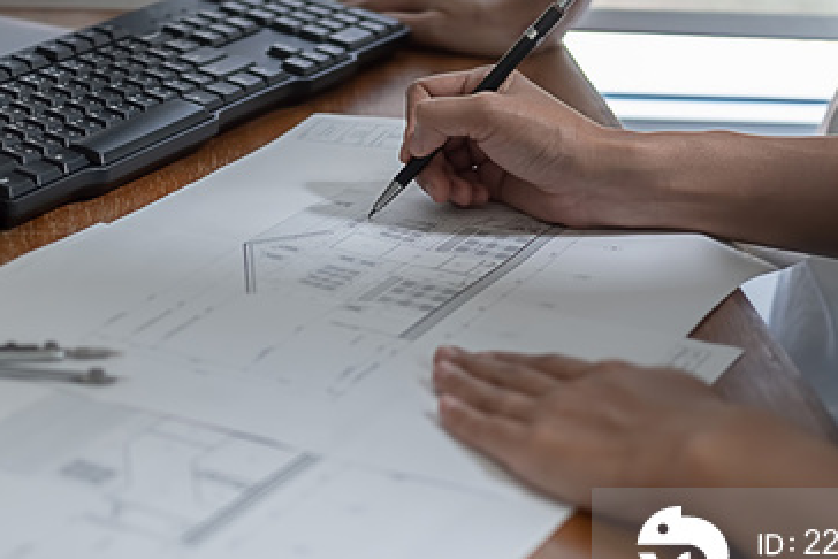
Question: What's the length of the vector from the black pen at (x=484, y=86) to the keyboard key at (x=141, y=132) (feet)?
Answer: ~0.6 feet

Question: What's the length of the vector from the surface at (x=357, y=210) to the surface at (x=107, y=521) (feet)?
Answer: ~1.0 feet

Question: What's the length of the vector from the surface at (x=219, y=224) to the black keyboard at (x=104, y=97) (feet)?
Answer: ~0.4 feet

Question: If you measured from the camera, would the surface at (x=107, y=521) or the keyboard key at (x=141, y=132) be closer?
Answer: the surface at (x=107, y=521)

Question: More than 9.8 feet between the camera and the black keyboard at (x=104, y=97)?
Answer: no

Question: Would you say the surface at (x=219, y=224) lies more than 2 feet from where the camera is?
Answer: yes

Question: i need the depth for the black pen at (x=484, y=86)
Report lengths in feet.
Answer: ~4.1 feet

